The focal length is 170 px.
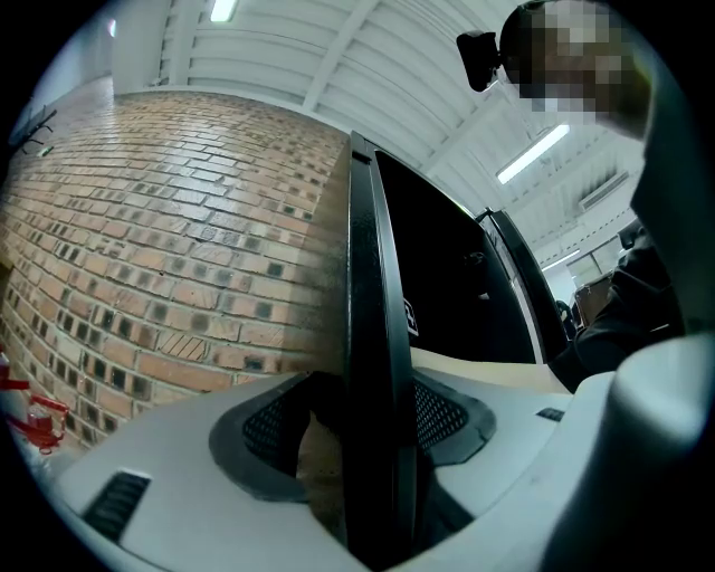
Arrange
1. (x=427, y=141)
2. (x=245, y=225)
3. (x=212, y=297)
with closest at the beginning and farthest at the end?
1. (x=212, y=297)
2. (x=245, y=225)
3. (x=427, y=141)

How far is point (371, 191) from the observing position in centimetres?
13.0

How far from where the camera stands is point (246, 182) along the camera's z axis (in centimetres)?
49.0

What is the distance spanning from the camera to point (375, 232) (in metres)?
0.112

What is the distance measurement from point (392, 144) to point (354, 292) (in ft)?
7.134

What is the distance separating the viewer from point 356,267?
0.098 m

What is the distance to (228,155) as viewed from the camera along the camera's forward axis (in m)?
0.493

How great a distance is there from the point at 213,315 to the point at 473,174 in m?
2.761

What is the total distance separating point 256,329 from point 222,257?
0.688ft

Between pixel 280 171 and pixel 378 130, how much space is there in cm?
151.7

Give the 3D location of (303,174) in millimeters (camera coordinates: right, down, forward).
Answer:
(-242, -475, 646)

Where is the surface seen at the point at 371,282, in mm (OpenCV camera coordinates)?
(8, 0, 98)

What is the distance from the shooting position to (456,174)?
1767mm

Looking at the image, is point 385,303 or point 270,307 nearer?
point 385,303

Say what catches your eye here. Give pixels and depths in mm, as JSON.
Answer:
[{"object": "fridge door", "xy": [375, 313], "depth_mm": 90}]

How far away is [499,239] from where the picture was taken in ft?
0.996

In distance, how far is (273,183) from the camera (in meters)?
0.546

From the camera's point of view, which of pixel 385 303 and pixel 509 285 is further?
pixel 509 285
